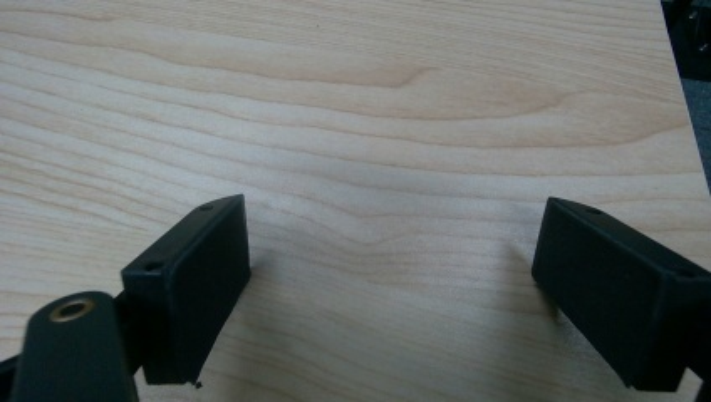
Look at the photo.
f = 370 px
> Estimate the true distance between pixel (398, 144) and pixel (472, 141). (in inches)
The distance is about 1.2 inches.
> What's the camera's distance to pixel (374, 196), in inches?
Depth: 5.4 inches.
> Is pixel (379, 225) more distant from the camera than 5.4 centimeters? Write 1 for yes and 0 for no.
1
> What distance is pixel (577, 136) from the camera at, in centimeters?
It's about 14.7 centimeters away.
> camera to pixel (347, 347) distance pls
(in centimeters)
I'd estimate 11.8 centimeters.
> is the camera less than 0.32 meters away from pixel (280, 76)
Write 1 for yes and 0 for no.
1
